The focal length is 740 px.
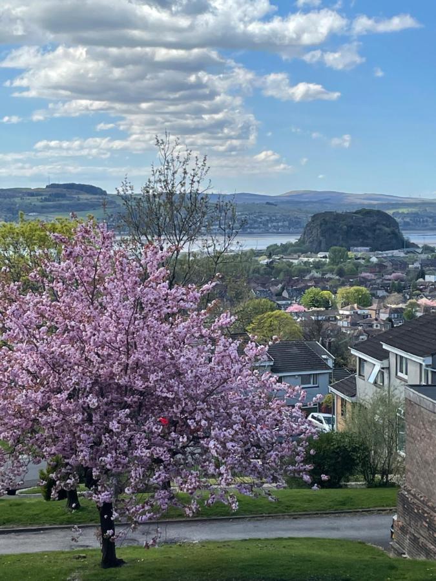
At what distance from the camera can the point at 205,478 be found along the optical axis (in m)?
13.6

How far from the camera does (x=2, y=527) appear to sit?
22.0 meters

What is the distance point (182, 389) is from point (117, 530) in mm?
9093

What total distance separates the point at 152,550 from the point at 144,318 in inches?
293

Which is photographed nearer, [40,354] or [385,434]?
[40,354]

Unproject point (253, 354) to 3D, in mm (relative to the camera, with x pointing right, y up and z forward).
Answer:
(719, -1288, 15062)

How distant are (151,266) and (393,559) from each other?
30.9ft

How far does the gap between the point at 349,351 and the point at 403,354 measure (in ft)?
141

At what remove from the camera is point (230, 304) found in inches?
1989

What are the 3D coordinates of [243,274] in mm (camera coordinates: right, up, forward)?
(1235, 807, 36469)

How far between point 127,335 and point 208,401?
1954 mm

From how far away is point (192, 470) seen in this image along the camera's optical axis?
13.4m

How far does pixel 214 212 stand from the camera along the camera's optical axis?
32.0 m

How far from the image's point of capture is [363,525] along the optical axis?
2330cm

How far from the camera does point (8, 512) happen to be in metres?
23.0

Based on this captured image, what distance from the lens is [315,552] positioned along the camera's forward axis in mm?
18781

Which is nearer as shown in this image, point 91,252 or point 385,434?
point 91,252

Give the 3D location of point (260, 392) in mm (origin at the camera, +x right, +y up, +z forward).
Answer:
(846, -2033, 14773)

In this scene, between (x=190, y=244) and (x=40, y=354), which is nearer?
(x=40, y=354)

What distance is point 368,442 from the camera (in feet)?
95.5

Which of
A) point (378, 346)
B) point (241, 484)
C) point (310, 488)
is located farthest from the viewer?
point (378, 346)

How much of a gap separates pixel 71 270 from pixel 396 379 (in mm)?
23070

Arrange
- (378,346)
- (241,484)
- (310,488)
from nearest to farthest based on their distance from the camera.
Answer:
(241,484) < (310,488) < (378,346)
